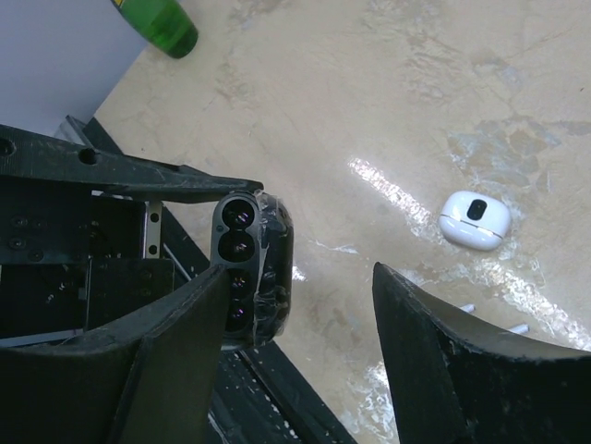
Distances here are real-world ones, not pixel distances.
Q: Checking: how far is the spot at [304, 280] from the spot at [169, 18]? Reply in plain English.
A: I'd say 392 millimeters.
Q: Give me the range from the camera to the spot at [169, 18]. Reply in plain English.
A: It's roughly 479 millimeters from the lens.
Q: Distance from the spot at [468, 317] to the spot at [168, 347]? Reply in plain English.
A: Straight line: 73 millimeters.
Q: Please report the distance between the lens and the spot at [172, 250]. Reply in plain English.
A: Around 454 millimeters.
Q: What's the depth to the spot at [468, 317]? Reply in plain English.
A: Around 89 millimeters.
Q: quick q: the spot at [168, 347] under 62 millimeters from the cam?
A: No.
